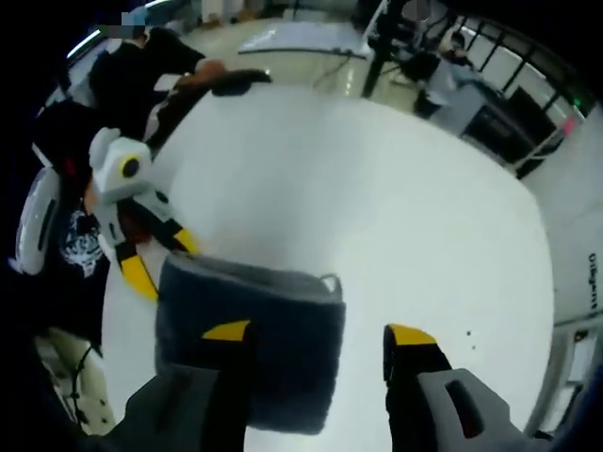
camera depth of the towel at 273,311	15.1 centimetres.
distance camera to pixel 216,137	29.9 centimetres.
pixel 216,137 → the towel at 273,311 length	31.4 centimetres.
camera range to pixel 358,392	18.9 centimetres.
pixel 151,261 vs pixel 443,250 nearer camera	Pixel 151,261.
